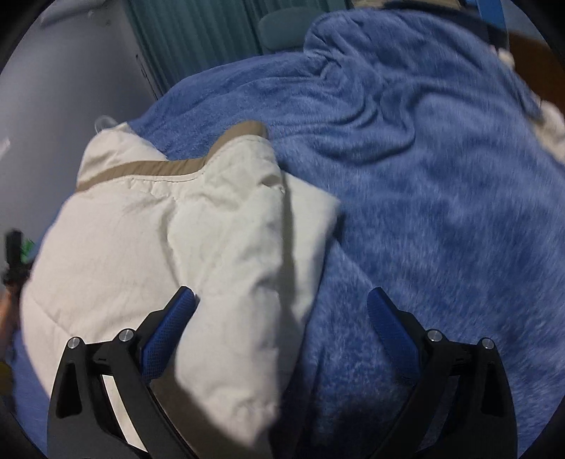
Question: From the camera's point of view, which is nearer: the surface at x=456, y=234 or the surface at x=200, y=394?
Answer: surface at x=200, y=394

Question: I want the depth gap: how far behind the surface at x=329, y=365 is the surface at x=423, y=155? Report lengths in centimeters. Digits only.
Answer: 6.6

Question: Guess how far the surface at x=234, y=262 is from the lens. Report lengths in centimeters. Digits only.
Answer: 11.1

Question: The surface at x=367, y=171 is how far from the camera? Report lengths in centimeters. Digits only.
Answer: 21.8

